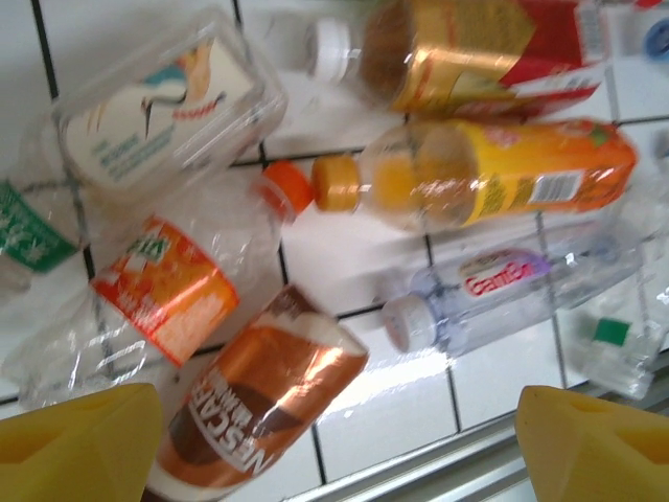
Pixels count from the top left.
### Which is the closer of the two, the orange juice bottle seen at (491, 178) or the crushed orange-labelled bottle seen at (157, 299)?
The crushed orange-labelled bottle

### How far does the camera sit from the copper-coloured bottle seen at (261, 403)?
17.9 cm

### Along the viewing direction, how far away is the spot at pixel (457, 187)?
22.3 cm

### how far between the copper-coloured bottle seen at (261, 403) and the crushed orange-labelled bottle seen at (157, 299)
6.2 cm

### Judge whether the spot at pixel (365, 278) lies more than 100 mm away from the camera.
Yes

